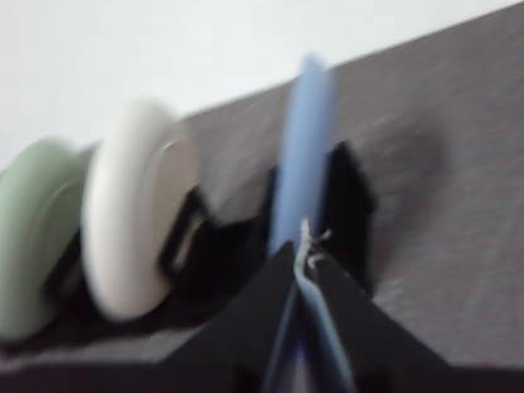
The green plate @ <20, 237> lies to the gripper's left.
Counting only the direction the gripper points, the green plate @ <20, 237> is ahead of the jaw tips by 31 cm.
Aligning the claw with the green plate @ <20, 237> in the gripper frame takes 24 cm to the left and 18 cm down.
